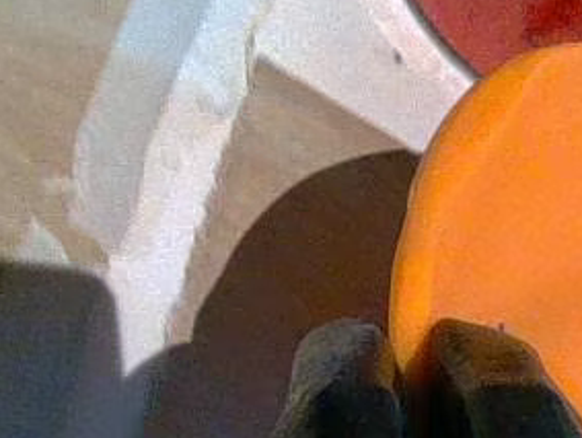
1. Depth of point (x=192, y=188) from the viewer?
The depth is 20.0 cm.
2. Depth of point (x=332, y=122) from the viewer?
The depth is 24.7 cm.
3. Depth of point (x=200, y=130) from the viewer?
The depth is 21.3 cm.
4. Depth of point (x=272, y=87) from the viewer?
The depth is 24.1 cm.
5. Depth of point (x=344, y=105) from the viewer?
The depth is 25.7 cm.
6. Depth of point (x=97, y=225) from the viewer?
The depth is 17.9 cm.
